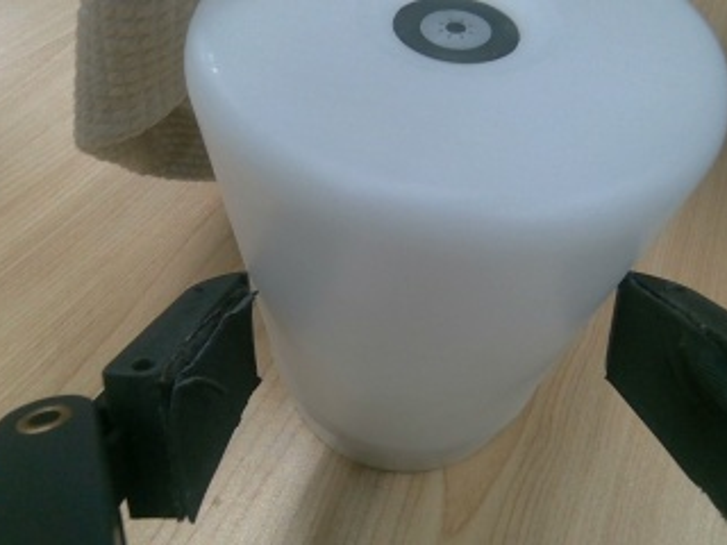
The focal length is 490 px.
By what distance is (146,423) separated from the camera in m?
0.066

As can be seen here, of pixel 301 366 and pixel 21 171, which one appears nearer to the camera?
pixel 301 366

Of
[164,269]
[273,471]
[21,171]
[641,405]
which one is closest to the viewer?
[641,405]

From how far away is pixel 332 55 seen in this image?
0.062 m

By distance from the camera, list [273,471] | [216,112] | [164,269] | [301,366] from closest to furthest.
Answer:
1. [216,112]
2. [301,366]
3. [273,471]
4. [164,269]

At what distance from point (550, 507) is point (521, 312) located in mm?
109

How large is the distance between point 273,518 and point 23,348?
0.347ft

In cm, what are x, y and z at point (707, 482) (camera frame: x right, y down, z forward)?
(4.8, 2.9, 6.7)

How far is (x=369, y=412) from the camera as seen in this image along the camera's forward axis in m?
0.100

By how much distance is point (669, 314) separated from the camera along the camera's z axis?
73 millimetres

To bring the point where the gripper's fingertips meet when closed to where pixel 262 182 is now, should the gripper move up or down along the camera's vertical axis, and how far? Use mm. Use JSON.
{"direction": "up", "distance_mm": 17}

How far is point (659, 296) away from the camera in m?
0.076

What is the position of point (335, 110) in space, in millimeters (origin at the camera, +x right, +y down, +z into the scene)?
(-3, -19, 57)

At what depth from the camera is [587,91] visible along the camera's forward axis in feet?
0.195

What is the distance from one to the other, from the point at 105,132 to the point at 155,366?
6.9 cm

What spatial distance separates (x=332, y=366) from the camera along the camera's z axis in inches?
3.51

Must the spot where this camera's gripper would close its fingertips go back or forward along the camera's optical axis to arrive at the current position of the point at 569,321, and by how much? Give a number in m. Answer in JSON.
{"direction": "back", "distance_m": 0.034}

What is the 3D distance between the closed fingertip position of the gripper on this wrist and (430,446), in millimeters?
37

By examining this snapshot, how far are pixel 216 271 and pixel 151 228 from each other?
0.119 ft

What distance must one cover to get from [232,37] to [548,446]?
14.7 centimetres

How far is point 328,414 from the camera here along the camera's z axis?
120 millimetres

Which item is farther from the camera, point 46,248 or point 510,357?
point 46,248

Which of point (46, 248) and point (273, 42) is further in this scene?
point (46, 248)

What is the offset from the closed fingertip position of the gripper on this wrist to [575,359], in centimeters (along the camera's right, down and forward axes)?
(6.1, 2.5, 5.9)

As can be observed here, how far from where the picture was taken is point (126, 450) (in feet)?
0.220

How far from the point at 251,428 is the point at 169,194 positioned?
10.9 centimetres

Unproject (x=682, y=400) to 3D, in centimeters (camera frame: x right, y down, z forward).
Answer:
(4.7, 1.9, 7.1)
